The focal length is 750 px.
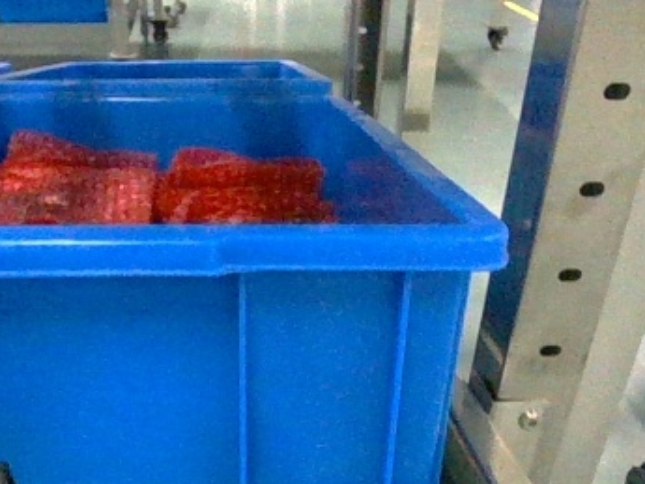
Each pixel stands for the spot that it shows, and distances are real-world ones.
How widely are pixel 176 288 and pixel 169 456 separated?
8.4 cm

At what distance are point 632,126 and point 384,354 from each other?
0.175 m

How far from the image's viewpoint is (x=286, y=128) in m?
0.758

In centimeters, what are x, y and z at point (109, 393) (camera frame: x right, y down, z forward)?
(-9.1, 6.5, 31.0)

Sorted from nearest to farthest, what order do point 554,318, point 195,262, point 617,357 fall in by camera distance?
1. point 195,262
2. point 554,318
3. point 617,357

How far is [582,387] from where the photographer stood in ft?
1.630

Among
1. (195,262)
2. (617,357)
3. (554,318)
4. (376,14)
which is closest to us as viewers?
(195,262)

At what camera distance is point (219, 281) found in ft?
0.979

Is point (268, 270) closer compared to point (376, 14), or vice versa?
point (268, 270)

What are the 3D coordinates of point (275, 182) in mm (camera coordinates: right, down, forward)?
(-42, -52, 667)

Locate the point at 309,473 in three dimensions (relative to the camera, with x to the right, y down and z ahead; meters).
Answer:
(-0.006, 0.108, 0.342)

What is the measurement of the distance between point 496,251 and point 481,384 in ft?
0.612

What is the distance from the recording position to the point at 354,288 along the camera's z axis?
31.0cm

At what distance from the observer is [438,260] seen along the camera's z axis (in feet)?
1.001

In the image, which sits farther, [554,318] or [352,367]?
[554,318]

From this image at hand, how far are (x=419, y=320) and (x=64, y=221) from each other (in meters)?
0.352

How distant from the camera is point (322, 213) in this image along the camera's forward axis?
0.653 metres

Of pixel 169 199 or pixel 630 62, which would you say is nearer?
pixel 630 62

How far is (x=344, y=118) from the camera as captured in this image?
63.5 cm

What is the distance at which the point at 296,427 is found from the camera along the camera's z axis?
0.331m

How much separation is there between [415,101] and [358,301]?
0.755 m

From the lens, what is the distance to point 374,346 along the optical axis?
322 millimetres

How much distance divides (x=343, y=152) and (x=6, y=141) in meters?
0.333
